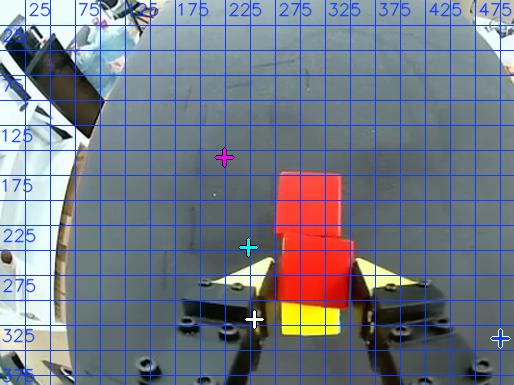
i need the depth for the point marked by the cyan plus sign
approx. 23.9 cm
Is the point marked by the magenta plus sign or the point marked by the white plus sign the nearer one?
the point marked by the white plus sign
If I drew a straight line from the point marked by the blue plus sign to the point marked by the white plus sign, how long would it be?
approx. 26.2 cm
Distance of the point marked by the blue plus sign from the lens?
approx. 13.7 cm
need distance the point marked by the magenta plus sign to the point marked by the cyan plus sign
approx. 10.2 cm
